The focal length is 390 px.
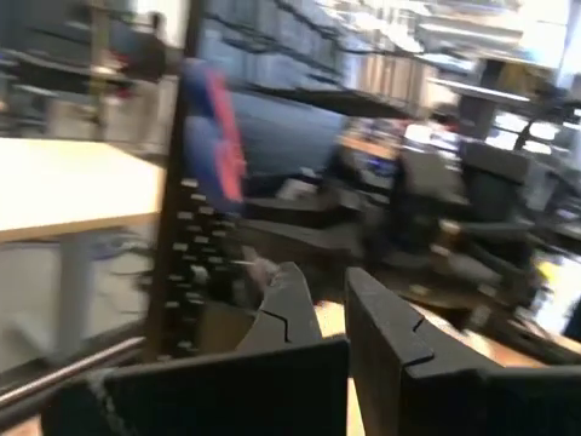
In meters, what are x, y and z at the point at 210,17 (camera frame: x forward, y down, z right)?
(0.251, -0.126, -0.050)

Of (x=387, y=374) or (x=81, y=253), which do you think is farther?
(x=81, y=253)

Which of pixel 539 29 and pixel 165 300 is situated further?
pixel 539 29

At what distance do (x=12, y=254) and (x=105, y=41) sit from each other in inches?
58.20

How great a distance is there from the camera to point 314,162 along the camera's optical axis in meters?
0.48

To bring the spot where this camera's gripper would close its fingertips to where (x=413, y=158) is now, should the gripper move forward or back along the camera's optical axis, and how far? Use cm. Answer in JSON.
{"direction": "forward", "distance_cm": 14.1}

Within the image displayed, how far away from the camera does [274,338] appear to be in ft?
0.22

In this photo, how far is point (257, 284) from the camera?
1.115 ft

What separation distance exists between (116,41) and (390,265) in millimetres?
2960

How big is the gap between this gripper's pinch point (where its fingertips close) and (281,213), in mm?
164

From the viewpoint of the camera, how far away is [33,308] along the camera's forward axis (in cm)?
171.5

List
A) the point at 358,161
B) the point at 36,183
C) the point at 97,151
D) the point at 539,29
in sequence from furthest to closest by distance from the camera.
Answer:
the point at 539,29
the point at 97,151
the point at 36,183
the point at 358,161

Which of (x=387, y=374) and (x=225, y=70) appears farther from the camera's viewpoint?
(x=225, y=70)

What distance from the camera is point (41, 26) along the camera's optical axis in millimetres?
2377

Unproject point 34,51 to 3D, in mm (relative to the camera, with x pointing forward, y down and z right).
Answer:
(2374, -969, -1487)

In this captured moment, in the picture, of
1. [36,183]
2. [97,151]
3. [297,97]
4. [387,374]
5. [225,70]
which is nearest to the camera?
[387,374]

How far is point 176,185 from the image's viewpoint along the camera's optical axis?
0.28m

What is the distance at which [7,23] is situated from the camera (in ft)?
7.38

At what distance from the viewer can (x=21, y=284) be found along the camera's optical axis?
73.02 inches

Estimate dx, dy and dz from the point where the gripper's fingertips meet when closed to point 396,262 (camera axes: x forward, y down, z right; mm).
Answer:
(148, 9, 53)

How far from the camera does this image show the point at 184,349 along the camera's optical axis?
0.33 m

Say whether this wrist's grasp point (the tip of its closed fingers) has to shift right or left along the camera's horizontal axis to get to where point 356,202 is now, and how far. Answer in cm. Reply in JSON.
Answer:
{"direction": "right", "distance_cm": 3.1}

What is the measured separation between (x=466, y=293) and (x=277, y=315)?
248 mm

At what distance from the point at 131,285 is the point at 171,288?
1.99m

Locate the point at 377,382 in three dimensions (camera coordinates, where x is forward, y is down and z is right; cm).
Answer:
(7.3, 3.1, 1.7)

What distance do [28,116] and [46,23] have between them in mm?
555

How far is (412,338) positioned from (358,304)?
0.02 metres
